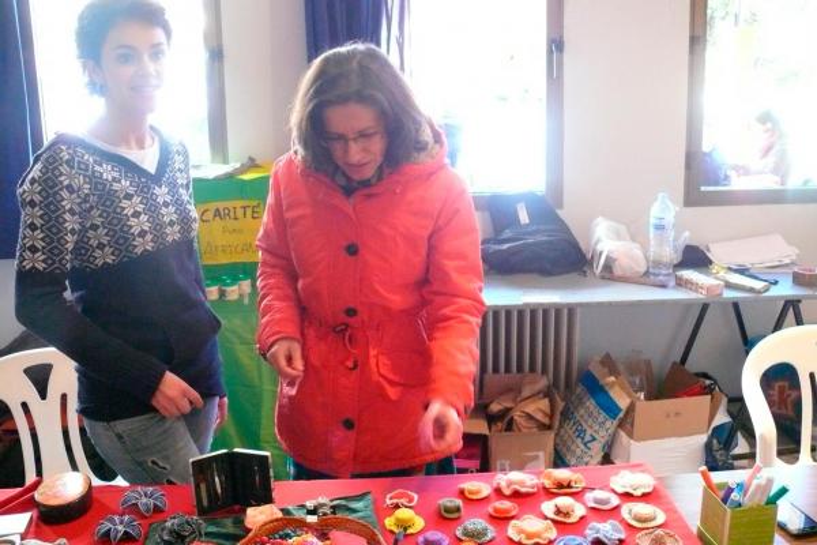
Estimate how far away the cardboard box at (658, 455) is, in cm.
253.9
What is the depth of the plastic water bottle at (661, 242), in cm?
275.6
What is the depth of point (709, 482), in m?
1.070
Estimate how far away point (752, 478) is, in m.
1.036
